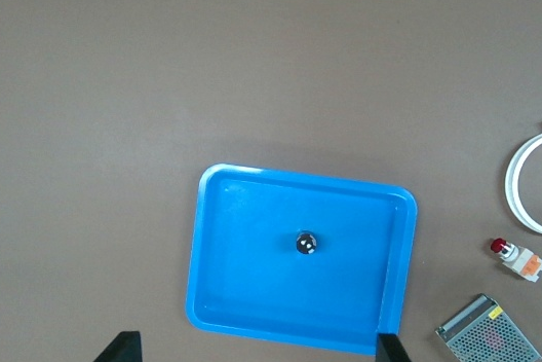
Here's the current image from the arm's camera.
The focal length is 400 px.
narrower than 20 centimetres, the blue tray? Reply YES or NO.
NO
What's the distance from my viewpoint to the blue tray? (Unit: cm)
About 64.1 centimetres
